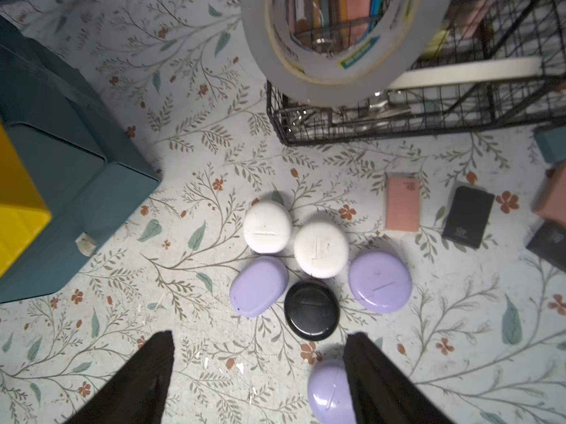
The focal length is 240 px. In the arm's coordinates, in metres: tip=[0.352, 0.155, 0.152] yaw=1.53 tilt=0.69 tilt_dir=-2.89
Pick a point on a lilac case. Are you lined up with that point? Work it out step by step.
Lilac case: pixel (258, 286)
Spot straight below the gripper: (296, 295)
Offset right in the picture ≈ -0.032 m
Offset up in the picture ≈ 0.007 m
Picture right, in the arm's axes = (cos(yaw), sin(yaw)) = (cos(1.53), sin(1.53)) = (0.041, 0.999)
Picture up, in the arm's axes = (-sin(yaw), cos(yaw)) = (-0.999, 0.041)
Move = offset right · picture right + offset up · picture up = -0.032 · (0.041, 0.999) + 0.007 · (-0.999, 0.041) = (-0.008, -0.032) m
Goal = tip + move = (0.352, 0.155) + (-0.008, -0.032) = (0.344, 0.123) m
Distance to move = √((-0.008)² + (-0.032)²) = 0.033 m
Lined up (within 0.02 m)? 0.033 ≥ 0.02, so no
